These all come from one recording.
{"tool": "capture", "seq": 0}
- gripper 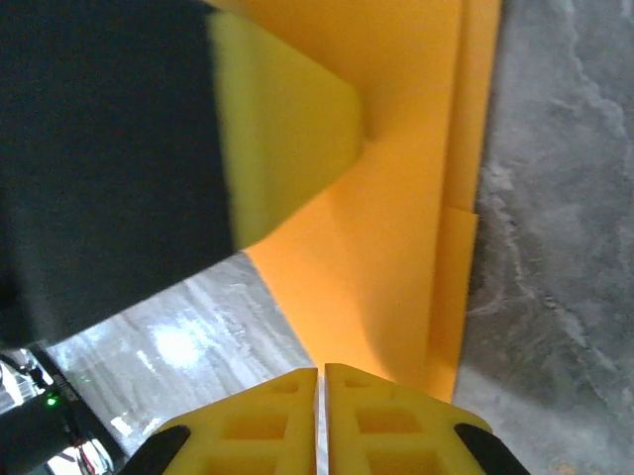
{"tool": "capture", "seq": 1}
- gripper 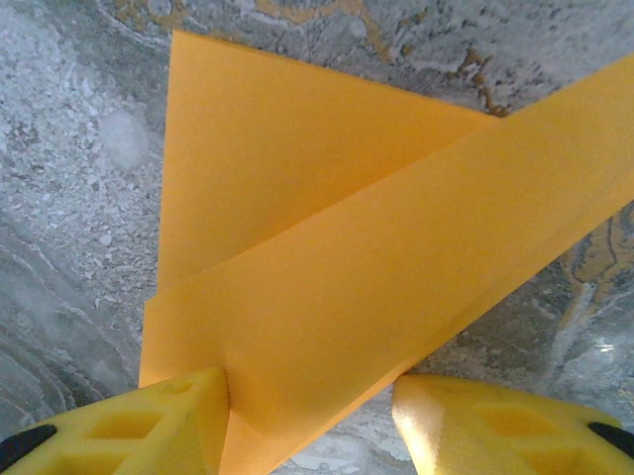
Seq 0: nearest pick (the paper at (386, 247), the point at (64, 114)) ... the point at (64, 114)
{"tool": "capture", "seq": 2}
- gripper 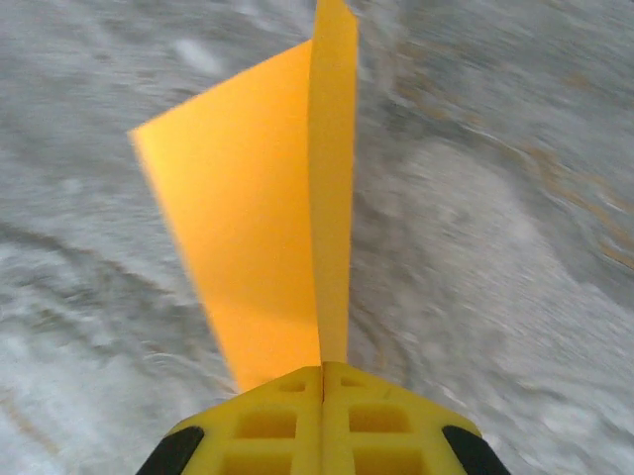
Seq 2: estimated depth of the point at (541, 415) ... 18.6 centimetres
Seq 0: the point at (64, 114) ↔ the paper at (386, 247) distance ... 7.2 centimetres
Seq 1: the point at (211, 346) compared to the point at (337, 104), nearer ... the point at (337, 104)
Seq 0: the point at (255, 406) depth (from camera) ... 7.1 centimetres
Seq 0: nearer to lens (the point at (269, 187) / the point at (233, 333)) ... the point at (269, 187)
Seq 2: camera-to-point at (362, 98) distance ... 20.1 centimetres
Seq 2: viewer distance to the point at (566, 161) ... 18.0 centimetres
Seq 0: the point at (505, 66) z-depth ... 7.1 centimetres
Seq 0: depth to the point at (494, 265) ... 8.4 centimetres
